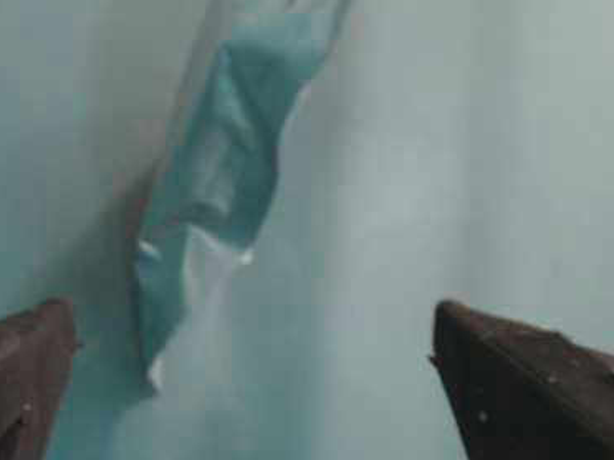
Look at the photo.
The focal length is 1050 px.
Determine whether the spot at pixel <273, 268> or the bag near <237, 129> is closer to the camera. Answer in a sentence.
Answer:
The spot at pixel <273, 268> and the bag near <237, 129> differ in depth, and the closer of them is the bag near <237, 129>.
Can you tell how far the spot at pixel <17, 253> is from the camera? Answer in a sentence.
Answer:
Looking through the camera, the spot at pixel <17, 253> is about 0.316 meters away.
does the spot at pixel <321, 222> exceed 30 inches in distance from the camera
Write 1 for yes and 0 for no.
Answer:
0
